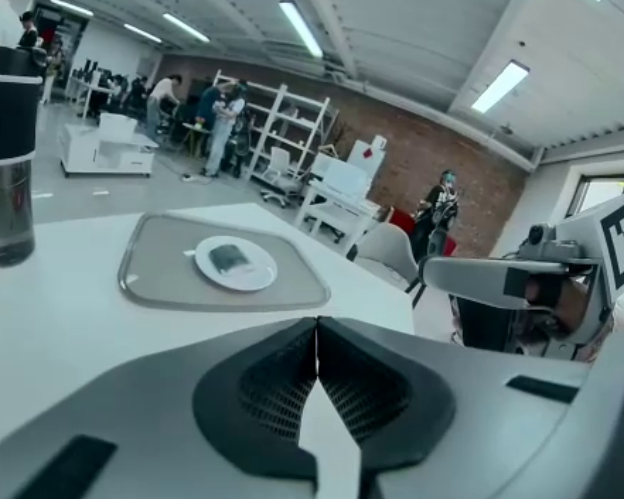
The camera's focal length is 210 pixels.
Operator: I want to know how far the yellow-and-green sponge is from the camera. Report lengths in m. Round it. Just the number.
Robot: yellow-and-green sponge not found
Operator: Where in the image do you see a plate, and how far from the camera (in m)?
Robot: [263, 274], 0.4 meters
